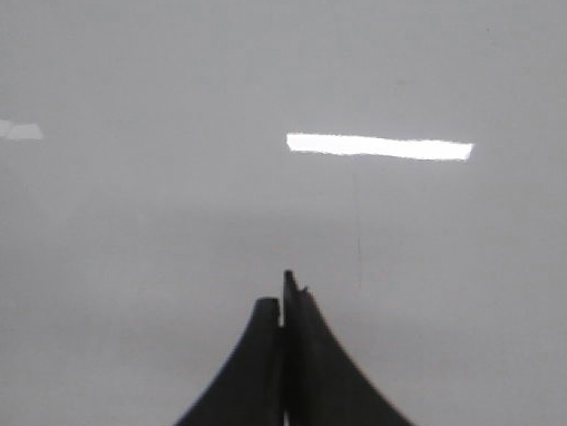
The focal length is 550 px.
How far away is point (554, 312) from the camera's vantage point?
0.300 metres

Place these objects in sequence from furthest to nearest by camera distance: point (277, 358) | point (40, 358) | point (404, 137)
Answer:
point (40, 358) > point (404, 137) > point (277, 358)

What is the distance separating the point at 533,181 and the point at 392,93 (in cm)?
8.8

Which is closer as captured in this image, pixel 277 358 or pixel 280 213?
pixel 277 358

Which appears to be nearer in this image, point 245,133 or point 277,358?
point 277,358

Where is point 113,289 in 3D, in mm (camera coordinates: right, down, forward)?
(-98, 44, 317)

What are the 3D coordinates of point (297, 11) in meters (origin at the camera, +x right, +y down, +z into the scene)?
(0.008, -0.112, 0.301)

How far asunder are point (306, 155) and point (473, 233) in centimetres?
10.0

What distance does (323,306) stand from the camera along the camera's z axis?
30.6cm

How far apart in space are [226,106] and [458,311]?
0.170 metres

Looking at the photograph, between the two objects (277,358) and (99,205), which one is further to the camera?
(99,205)

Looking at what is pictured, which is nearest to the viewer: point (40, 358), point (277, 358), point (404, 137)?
point (277, 358)

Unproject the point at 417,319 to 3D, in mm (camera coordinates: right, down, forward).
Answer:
(73, 58, 304)

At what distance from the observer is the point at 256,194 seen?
0.306 metres

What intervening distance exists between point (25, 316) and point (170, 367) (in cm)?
9.3

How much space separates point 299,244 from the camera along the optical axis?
30.6 cm

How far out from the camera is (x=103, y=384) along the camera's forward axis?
1.072 feet

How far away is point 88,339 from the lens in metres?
0.323

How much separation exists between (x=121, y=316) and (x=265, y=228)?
9.8 centimetres

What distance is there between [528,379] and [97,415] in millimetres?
245

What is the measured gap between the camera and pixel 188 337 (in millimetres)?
316

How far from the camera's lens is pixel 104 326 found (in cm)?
32.1

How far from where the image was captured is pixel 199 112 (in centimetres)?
30.6
